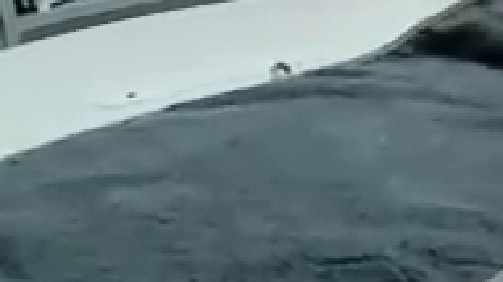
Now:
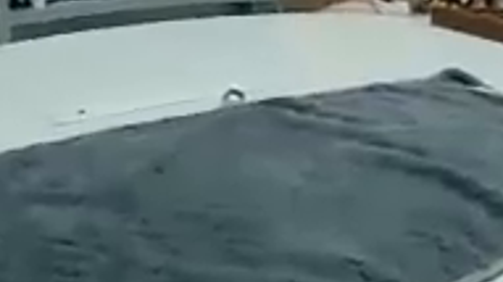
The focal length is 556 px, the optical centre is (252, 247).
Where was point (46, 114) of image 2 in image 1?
[91, 101]
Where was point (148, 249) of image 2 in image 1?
[256, 218]
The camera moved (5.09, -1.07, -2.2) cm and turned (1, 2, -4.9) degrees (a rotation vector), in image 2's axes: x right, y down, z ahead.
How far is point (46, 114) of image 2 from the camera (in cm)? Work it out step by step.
In image 1: (91, 101)
Lens distortion: too large to triangulate
Depth: about 55.0 cm
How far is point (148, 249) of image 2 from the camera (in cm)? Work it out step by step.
In image 1: (256, 218)
Lens distortion: small
With the camera's turn undone = (256, 218) rotated by (-1, -2, 4.9) degrees = (239, 227)
Disparity in x = 239 - 148 = 91 px
Pixels from centre = 239 - 252 = -13 px
Depth = (focal length * move right - pixels from centre * move ahead) / disparity = (556 * 5.09 - (-13) * (-2.2)) / 91 = (2830.04 - 28.6) / 91 = 2801.44 / 91 = 30.8 cm
